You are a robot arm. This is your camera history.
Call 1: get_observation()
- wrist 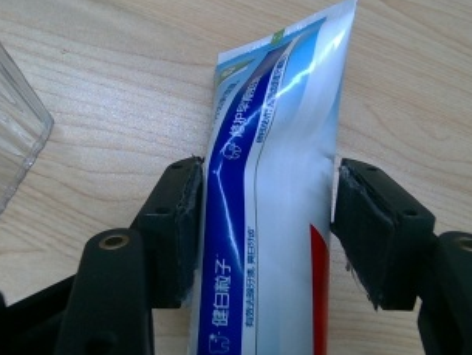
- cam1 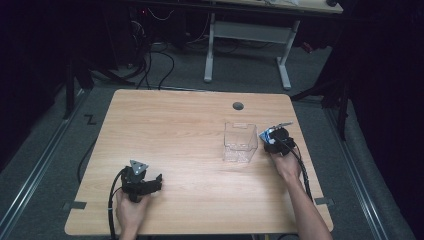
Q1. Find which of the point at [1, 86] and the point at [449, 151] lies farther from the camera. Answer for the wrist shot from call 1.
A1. point at [449, 151]

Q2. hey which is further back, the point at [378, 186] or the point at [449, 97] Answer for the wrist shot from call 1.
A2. point at [449, 97]

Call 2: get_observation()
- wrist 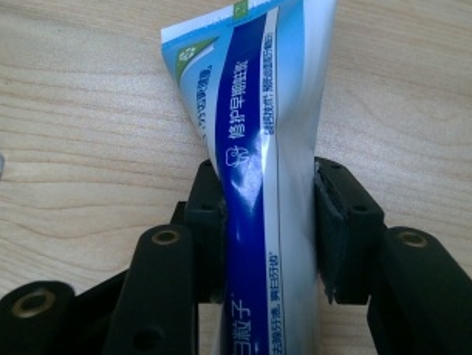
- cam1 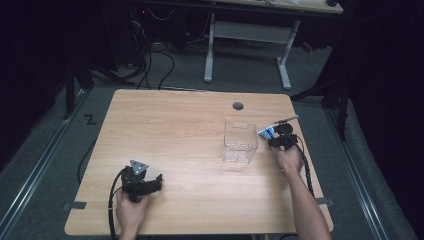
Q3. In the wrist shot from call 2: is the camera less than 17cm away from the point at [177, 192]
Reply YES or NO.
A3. YES

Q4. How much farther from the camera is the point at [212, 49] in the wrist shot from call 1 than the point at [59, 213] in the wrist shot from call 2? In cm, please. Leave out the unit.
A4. 2.6

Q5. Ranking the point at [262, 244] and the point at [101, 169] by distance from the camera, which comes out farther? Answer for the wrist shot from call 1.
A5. point at [101, 169]

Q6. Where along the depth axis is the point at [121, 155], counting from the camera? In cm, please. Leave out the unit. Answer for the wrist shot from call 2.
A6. 11.8

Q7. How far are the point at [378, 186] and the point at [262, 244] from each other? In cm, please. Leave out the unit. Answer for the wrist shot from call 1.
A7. 3.2

